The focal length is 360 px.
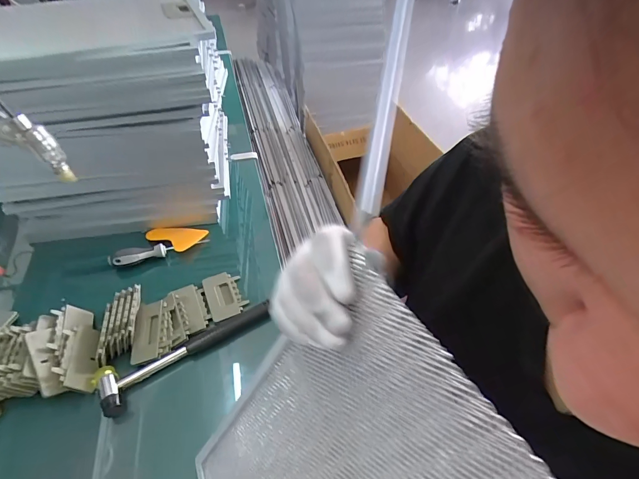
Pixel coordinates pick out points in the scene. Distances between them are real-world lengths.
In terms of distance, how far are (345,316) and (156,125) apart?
1.389 feet

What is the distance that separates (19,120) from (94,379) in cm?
36.3

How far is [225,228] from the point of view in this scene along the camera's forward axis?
0.68m

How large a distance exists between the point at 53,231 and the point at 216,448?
0.50 meters

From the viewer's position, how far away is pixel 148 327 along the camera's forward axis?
1.645 feet

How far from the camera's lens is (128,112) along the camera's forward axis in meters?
0.48

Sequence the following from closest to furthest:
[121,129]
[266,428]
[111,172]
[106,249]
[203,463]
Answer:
[266,428]
[203,463]
[121,129]
[111,172]
[106,249]

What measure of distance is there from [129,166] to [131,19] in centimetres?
24.1

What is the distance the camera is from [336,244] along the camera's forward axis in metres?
0.24

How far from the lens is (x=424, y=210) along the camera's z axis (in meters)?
0.35

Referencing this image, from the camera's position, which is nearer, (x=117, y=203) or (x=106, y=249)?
(x=117, y=203)

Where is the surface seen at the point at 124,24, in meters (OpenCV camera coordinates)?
(-0.321, -0.354, 0.592)

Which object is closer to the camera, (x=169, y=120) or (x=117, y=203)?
(x=169, y=120)

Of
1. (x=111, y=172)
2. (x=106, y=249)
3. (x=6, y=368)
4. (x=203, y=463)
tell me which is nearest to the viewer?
(x=203, y=463)

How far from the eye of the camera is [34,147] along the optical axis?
0.750 feet

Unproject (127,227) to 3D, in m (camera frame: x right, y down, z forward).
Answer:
(-0.346, -0.022, 0.646)

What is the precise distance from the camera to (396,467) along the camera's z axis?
0.23 meters

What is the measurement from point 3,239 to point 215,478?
140.9cm

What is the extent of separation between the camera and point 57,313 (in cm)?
48.4

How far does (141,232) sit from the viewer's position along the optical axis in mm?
661

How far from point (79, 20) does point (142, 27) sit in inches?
5.31

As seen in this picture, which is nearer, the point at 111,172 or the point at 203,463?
the point at 203,463

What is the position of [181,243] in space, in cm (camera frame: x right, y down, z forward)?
(-25.1, 0.8, 65.6)
